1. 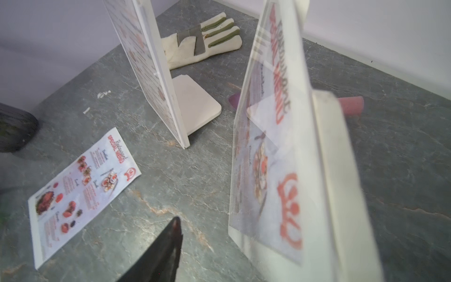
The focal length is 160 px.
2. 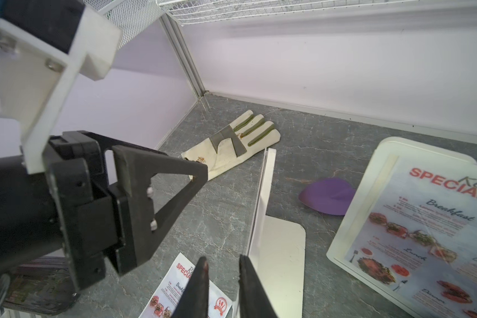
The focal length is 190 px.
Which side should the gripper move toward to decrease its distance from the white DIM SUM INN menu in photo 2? left
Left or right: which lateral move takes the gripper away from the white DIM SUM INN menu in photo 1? right
